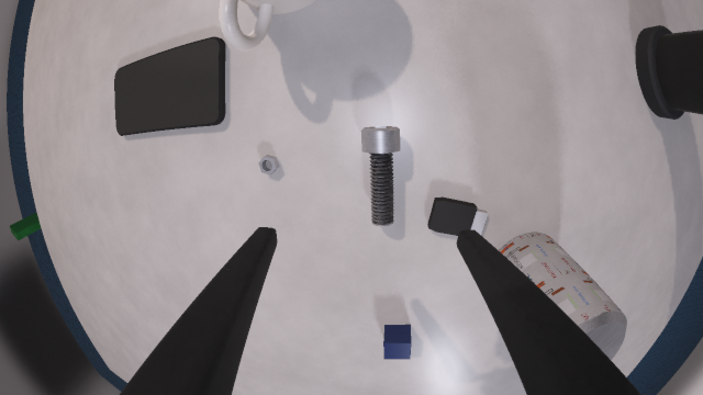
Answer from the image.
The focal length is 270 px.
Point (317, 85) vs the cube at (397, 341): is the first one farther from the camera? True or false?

False

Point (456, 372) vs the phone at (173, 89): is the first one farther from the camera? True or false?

True

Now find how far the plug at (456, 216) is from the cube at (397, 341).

12.0 centimetres

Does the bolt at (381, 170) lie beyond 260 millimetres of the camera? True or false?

False

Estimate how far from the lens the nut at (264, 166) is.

19.6 centimetres

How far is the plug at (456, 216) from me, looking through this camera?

18.3 centimetres

